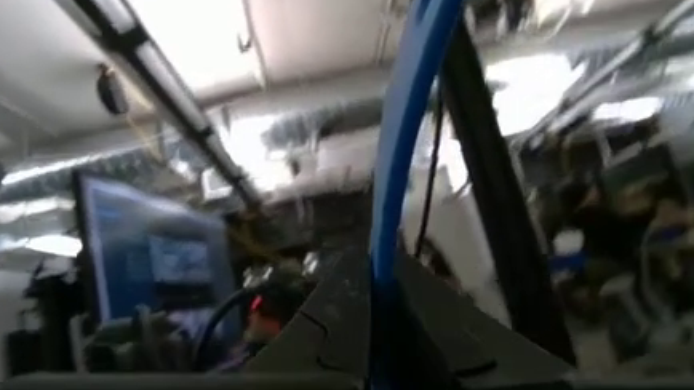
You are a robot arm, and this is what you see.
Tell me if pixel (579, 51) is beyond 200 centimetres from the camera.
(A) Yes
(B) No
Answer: (A) Yes
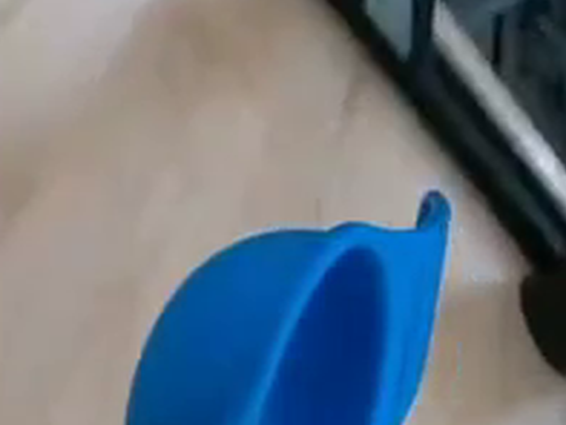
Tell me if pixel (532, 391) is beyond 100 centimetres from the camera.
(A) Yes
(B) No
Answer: (B) No
